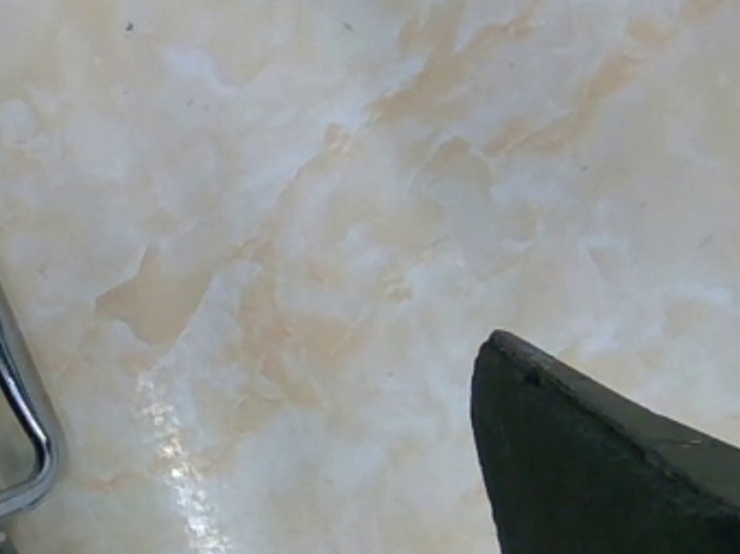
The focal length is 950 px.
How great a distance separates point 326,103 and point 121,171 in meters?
0.072

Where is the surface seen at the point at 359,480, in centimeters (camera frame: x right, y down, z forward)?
(-0.5, 6.4, 30.3)

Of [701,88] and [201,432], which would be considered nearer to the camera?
[701,88]

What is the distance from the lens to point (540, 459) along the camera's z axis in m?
0.125

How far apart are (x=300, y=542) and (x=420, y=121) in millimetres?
138

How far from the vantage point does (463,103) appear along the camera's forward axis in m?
0.294

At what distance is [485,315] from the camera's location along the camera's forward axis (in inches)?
11.65

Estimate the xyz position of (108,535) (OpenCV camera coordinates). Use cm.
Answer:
(-8.9, 8.8, 31.3)

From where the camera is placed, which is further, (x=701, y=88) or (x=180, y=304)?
(x=180, y=304)

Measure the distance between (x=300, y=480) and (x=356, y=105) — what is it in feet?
0.394

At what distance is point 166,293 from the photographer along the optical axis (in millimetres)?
307

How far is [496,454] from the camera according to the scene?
0.143m

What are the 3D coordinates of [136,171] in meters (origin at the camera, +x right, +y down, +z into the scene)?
(-0.078, -0.035, 0.306)

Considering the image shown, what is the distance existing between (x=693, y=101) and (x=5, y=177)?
0.218 metres

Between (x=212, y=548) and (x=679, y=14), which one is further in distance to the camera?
(x=212, y=548)

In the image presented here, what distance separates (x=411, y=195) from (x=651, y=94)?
2.89 inches

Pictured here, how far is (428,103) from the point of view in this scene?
0.295 meters

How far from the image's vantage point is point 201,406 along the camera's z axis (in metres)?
0.307

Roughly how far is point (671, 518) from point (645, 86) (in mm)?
215

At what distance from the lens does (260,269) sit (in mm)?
303

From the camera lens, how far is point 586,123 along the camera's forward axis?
290 mm
